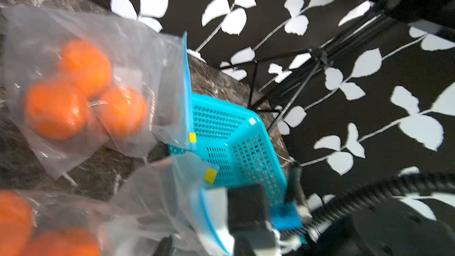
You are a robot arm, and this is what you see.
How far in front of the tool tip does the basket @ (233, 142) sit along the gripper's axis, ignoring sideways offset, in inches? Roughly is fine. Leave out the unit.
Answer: 15
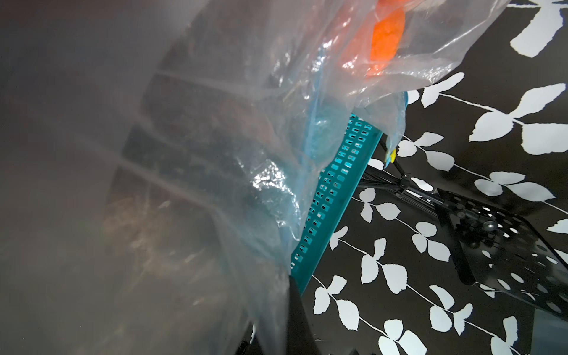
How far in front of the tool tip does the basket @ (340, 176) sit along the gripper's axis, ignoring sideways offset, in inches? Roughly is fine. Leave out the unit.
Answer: 7
